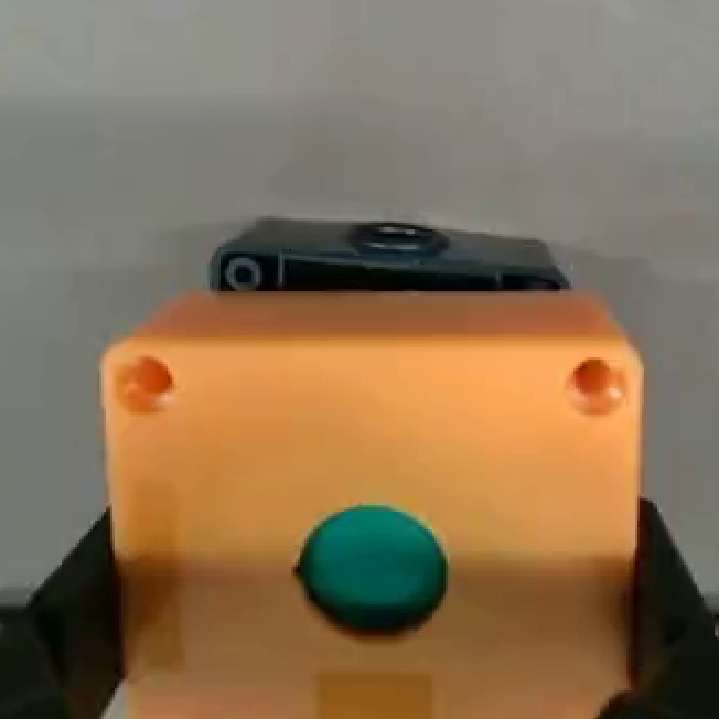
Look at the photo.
Tell me the horizontal and vertical moves to align the end effector with the black block. Report lengths in cm. Just the number. Count right and down as positive.
Answer: (-0.1, -4.5)
How far forward of the tool tip is the black block, along the tool axis? Report lengths in cm. Just the number.
Answer: 2.0
In 3D, how far are the fingertips from the button? Report lengths in cm. Just the number.
Answer: 3.0
